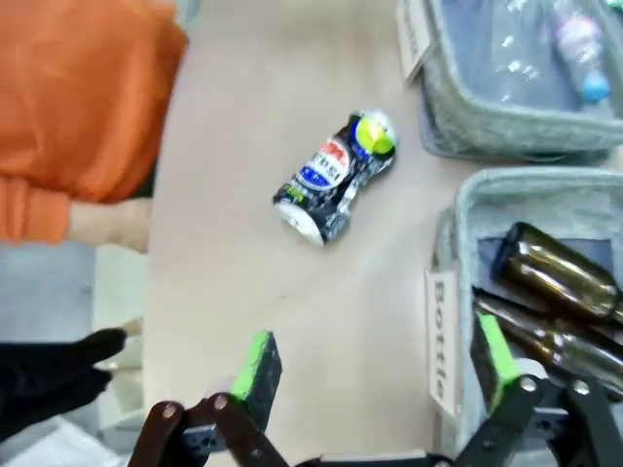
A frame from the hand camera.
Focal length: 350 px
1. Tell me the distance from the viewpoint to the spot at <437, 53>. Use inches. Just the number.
10.4
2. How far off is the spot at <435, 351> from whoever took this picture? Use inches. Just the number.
10.9
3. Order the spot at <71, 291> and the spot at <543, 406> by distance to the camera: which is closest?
spot at <543, 406>
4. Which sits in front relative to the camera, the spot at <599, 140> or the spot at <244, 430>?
spot at <244, 430>
